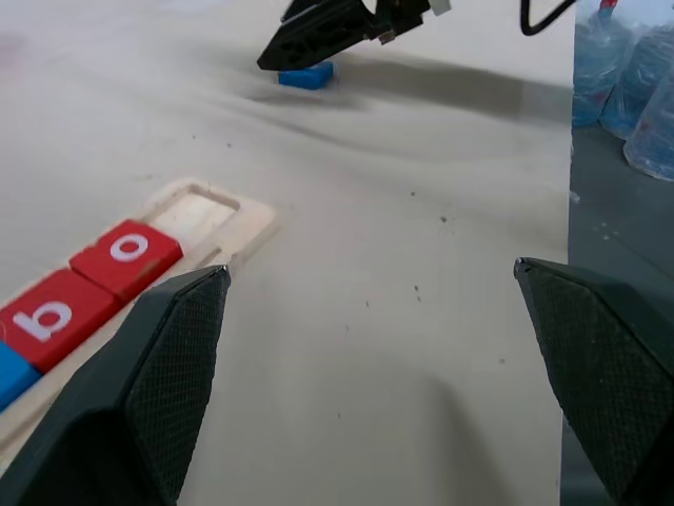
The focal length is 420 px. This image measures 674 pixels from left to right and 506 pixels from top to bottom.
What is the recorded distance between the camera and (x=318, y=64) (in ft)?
0.93

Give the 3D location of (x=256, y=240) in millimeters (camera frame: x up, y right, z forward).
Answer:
(5, -34, 177)

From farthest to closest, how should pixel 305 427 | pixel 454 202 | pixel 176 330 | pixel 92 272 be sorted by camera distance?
pixel 454 202 → pixel 92 272 → pixel 305 427 → pixel 176 330

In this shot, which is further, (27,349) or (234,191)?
(234,191)

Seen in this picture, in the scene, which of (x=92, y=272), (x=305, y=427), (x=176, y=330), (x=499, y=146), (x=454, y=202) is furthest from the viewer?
(x=499, y=146)

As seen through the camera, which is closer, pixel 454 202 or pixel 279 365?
pixel 279 365

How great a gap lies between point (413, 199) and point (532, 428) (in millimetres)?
111

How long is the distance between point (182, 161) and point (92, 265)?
0.09 meters

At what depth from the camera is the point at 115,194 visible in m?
0.20

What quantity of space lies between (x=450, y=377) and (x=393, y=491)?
3.9 cm

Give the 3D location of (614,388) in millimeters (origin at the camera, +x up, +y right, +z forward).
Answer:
(-22, 45, 67)

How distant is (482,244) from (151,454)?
0.15 meters

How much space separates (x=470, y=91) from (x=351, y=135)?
0.10 m

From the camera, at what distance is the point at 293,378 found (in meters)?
0.13

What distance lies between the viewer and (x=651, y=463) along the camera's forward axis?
0.199ft

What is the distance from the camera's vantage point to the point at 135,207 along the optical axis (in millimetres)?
196

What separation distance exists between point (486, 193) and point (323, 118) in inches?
4.27

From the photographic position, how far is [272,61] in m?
0.27

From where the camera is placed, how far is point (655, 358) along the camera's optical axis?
60mm

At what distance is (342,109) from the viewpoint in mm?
262

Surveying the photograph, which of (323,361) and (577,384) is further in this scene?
(323,361)

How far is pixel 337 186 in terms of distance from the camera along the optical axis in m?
0.21

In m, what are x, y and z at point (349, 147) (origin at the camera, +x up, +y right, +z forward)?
(0.058, 0.006, 0.231)
